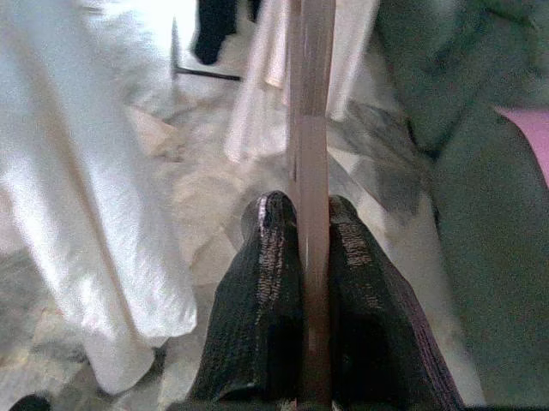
What is the depth value of point (469, 364)? [inches]

31.6in.

How far back from the lens is point (366, 167)? [inches]

43.4in.

Estimate the true distance between point (366, 167) and point (308, 323). [inches]

42.6in.

What's the depth of point (306, 217) in this frame? [inches]

2.8in.

Seen from the camera, which is farther off, point (204, 122) or point (480, 33)?

Point (204, 122).

